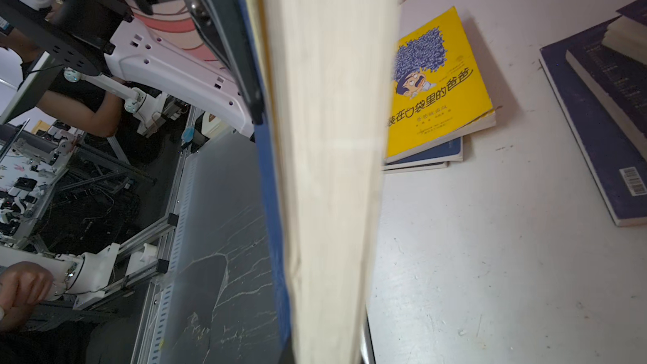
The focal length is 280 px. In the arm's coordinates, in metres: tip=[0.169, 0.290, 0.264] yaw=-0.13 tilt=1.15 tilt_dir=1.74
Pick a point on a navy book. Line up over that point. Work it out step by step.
Navy book: at (638, 199)
Where the gripper would land: (467, 362)
Offset right in the image ≈ 0.168 m
Offset up in the image ≈ 0.108 m
Image right, in the arm's axes = (cos(yaw), sin(yaw)) = (cos(-0.13), sin(-0.13)) = (0.992, -0.130)
Image up, in the arm's axes = (-sin(yaw), cos(yaw)) = (0.130, 0.992)
Move = offset right × image right + offset up × image up = 0.168 × (0.992, -0.130) + 0.108 × (0.130, 0.992) = (0.181, 0.085) m
Target = tip + move = (0.169, 0.290) + (0.181, 0.085) = (0.350, 0.375) m
Length of the move = √(0.181² + 0.085²) = 0.200 m
Lined up already (within 0.02 m)? 0.200 ≥ 0.02, so no
